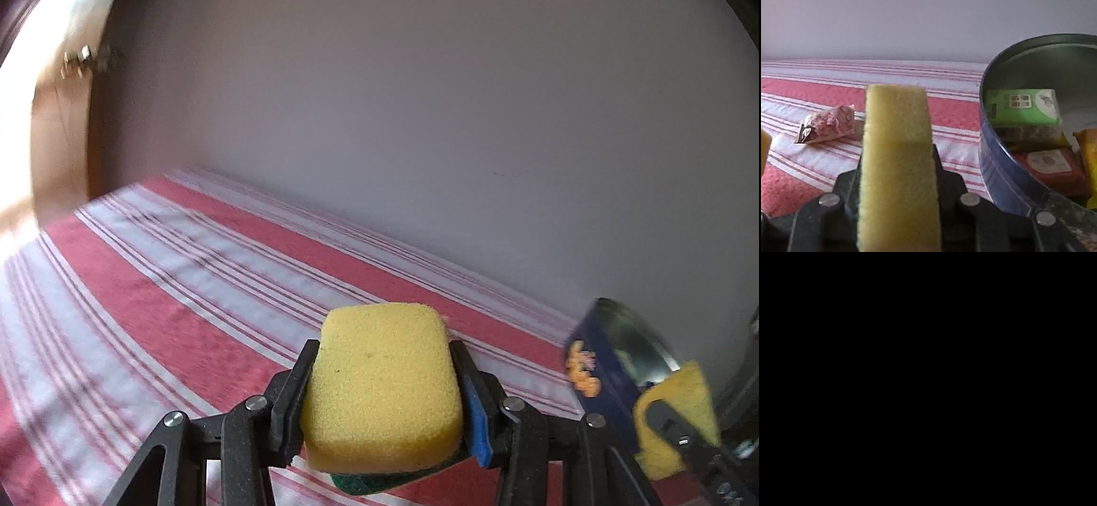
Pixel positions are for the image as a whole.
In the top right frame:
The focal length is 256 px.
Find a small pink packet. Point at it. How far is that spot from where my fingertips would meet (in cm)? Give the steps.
Where the fingertips would meet: pixel (899, 159), depth ≈ 12.9 cm
Small pink packet: pixel (829, 124), depth ≈ 24.3 cm
Ahead = object depth − fingertip depth = 24.3 − 12.9 = 11.4 cm
Right of the fingertips ≈ -6.8 cm
Down from the fingertips ≈ -0.2 cm
Straight-line distance = √(ahead² + right² + down²) = √(11.4² + (-6.8)² + (-0.2)²) = 13.3 cm
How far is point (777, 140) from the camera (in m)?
0.27
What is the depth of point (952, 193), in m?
0.09
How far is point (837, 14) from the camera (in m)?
0.40
